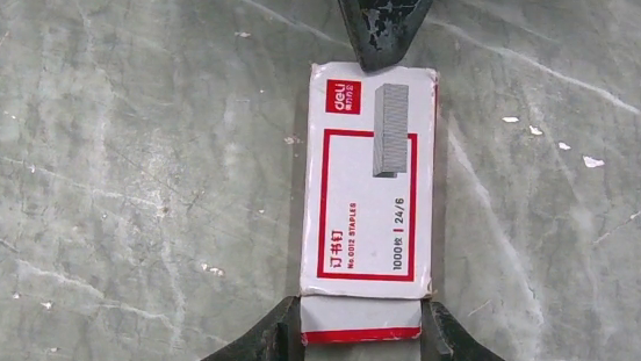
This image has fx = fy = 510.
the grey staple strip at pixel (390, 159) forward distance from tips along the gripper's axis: 0.030 metres.
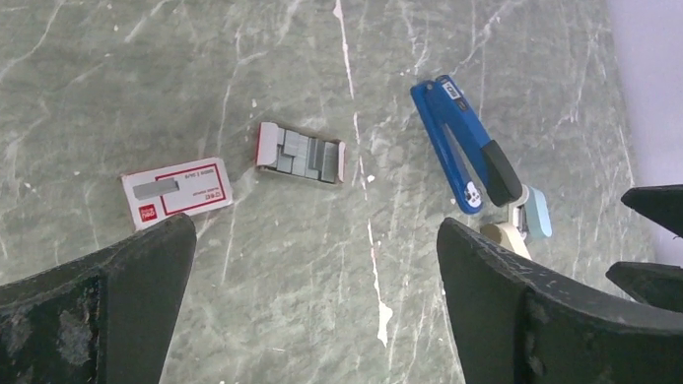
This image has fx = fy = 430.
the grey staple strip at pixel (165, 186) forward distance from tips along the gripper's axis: 0.089 metres.
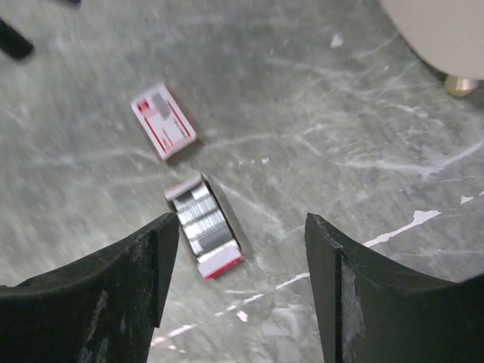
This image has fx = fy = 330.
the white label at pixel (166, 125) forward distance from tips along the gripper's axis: 0.142 metres.
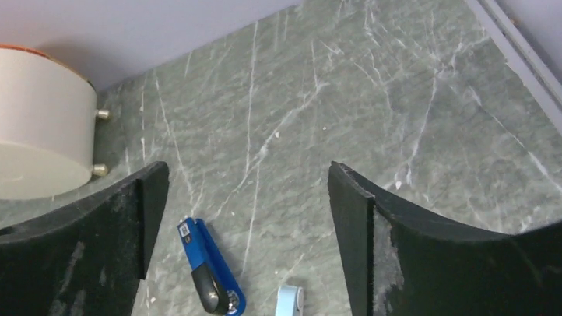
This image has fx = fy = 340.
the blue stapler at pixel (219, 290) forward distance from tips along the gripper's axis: 0.034 metres.
